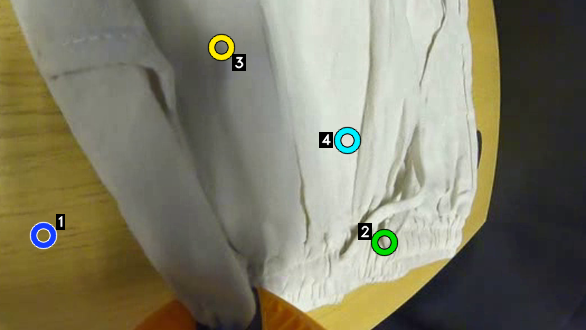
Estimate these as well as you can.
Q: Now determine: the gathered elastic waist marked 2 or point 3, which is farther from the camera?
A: the gathered elastic waist marked 2
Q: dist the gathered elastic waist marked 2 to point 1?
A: 16.6 centimeters
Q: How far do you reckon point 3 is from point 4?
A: 7.7 centimeters
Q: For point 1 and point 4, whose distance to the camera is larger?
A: point 4
